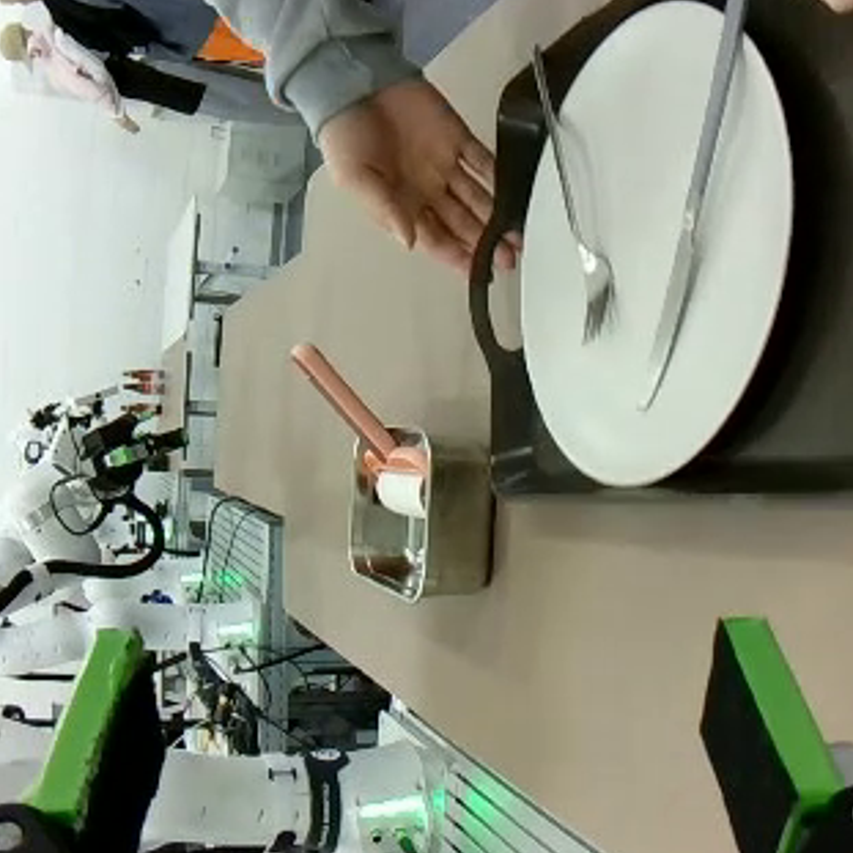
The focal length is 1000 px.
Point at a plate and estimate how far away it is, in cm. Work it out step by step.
Location: (634, 105)
Endpoints: (622, 483), (690, 2)
Apparent size = √((690 − 622)² + (483 − 2)²) = 486 px
True size ≈ 25.6 cm
Depth = focal length × true size ÷ apparent size = 1000 × 25.6 ÷ 486 = 52.7 cm
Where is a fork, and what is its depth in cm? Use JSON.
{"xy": [599, 278], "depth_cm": 55.2}
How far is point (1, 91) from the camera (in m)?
5.15
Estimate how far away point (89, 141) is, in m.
5.39
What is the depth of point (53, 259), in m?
5.30
